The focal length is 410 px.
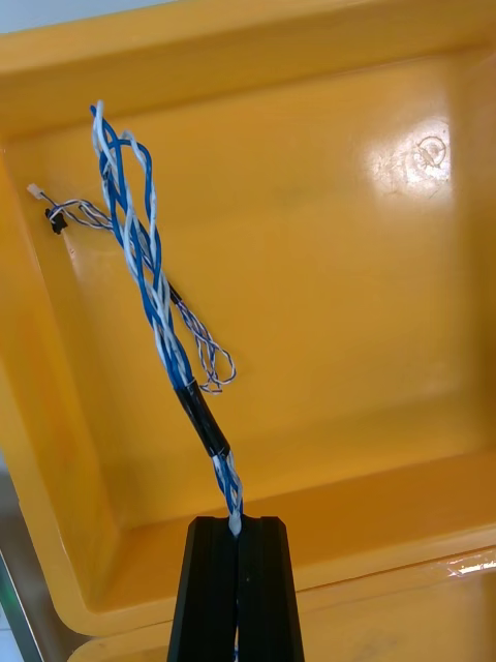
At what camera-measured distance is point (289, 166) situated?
25.1 cm

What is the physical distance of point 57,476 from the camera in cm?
22.5

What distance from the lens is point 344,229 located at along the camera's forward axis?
0.853 ft

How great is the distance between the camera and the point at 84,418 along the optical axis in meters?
0.27

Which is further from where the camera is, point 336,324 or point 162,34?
point 336,324

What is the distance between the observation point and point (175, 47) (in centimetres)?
18.1

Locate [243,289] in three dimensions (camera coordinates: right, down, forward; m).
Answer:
(0.003, -0.027, 0.263)

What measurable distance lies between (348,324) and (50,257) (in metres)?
0.20

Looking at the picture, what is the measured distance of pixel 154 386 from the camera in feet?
0.89

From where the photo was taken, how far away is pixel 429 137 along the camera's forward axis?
9.99 inches

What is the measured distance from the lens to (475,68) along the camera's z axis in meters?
0.25

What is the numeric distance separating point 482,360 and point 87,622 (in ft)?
0.98

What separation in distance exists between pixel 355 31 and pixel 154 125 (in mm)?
119

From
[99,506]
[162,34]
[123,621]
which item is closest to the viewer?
[162,34]

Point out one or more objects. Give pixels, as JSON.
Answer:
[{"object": "blue-white cable", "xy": [152, 278]}]

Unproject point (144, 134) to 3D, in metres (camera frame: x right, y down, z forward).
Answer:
(-0.057, -0.117, 0.242)

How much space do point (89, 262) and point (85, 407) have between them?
0.10m
